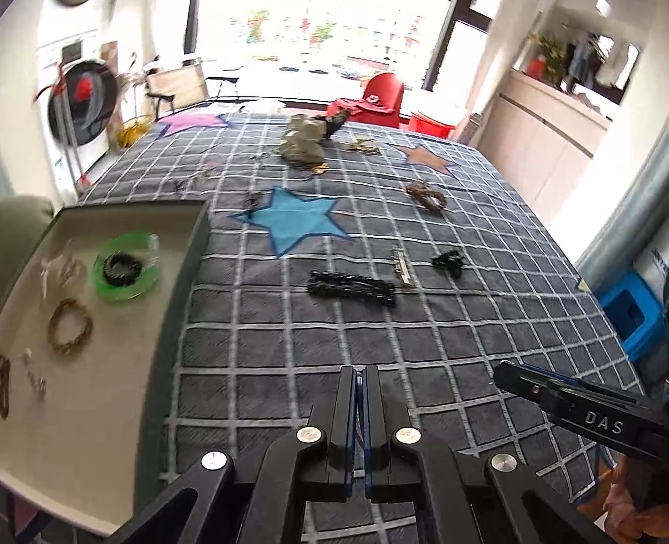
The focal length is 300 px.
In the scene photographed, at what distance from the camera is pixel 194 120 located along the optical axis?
1.803 ft

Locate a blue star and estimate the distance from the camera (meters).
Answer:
(292, 216), 0.344 meters

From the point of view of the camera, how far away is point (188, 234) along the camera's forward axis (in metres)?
0.29

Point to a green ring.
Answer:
(123, 268)

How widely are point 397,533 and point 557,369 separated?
23.5cm

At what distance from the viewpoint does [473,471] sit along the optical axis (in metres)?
0.06

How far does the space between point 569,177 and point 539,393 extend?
5.506ft

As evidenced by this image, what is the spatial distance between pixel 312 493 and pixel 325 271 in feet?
0.75

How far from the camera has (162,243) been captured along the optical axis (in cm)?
27.9

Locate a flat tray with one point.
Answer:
[86,478]

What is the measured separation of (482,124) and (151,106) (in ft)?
7.74

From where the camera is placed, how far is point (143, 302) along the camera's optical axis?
0.23 meters

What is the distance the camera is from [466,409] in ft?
0.68

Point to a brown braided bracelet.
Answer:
[71,327]

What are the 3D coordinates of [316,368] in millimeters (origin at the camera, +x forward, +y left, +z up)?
(218, 14, -71)

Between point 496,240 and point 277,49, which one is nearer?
point 496,240

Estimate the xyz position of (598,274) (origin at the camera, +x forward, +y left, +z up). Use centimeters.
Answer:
(89.4, -106.3, 1.6)

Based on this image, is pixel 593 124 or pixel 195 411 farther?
pixel 593 124

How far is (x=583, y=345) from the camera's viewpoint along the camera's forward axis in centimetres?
27.6

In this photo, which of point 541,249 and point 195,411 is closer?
point 195,411

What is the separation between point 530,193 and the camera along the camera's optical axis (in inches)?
61.41
